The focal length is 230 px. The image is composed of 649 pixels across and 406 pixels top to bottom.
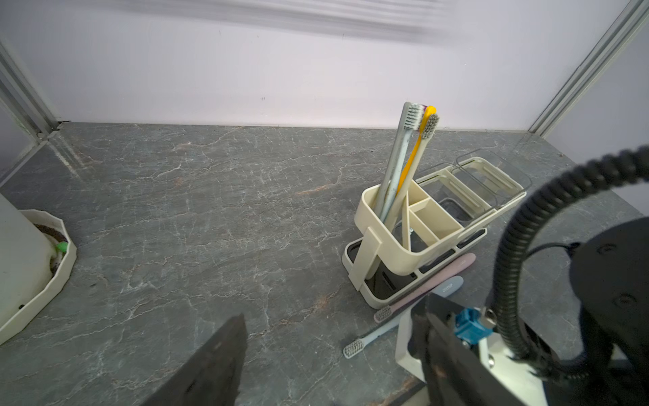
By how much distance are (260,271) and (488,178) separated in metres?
0.338

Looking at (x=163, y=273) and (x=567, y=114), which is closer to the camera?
(x=163, y=273)

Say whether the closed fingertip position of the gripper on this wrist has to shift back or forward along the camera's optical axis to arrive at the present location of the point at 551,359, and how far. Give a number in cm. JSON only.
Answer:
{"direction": "forward", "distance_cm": 3.4}

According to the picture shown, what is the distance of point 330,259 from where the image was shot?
0.304 metres

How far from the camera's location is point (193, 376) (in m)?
0.066

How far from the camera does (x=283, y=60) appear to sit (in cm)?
44.9

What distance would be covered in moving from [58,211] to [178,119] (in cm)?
25.6

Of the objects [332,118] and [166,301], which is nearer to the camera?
[166,301]

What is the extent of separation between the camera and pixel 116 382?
199mm

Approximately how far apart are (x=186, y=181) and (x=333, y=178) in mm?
240

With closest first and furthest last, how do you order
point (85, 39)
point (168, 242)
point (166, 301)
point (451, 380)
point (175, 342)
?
point (451, 380) < point (175, 342) < point (166, 301) < point (168, 242) < point (85, 39)

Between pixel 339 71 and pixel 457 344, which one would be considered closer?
pixel 457 344

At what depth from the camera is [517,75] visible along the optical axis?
0.562 meters

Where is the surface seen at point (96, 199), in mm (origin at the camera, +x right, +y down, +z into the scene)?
(-321, -1, 316)

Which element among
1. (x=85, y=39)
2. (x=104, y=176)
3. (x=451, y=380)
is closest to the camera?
(x=451, y=380)

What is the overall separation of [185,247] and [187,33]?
1.138 feet

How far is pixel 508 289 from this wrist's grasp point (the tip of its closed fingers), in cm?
8.0

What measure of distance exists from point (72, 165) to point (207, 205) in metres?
0.223

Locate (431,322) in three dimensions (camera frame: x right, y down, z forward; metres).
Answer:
(0.043, 0.047, 0.095)

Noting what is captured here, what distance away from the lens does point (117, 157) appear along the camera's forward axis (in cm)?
37.3

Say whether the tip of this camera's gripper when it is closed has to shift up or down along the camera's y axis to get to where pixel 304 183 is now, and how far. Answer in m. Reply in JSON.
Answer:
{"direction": "up", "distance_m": 0.078}

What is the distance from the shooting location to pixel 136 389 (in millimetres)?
198

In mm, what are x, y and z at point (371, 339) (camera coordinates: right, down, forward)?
(48, 141, 248)

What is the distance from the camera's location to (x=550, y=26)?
49.7cm

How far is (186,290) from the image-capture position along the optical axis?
25.6 cm

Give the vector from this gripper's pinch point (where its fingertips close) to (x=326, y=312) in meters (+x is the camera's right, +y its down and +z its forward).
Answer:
(-0.001, 0.069, 0.165)

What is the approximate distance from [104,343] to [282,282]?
17.2cm
